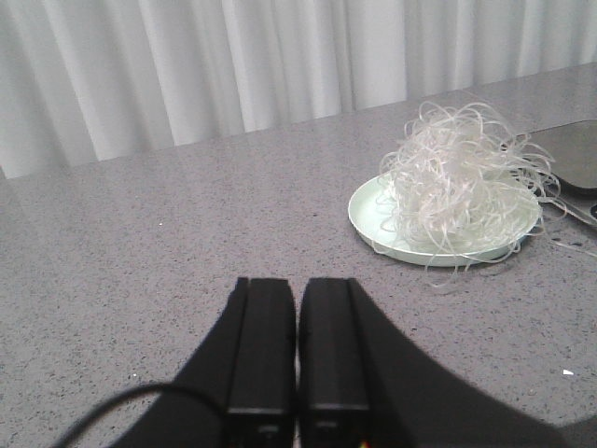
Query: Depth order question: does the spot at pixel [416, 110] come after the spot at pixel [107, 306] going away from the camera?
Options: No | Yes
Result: Yes
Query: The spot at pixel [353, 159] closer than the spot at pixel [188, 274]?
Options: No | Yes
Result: No
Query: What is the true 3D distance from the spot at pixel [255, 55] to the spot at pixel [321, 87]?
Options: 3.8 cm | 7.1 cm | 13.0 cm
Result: 13.0 cm
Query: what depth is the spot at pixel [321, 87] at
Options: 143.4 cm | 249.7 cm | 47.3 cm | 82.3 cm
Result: 82.3 cm
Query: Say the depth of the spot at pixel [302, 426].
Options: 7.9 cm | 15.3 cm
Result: 7.9 cm
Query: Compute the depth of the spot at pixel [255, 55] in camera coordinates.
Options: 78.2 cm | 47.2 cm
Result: 78.2 cm
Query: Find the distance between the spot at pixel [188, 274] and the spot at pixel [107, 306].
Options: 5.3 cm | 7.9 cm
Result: 7.9 cm
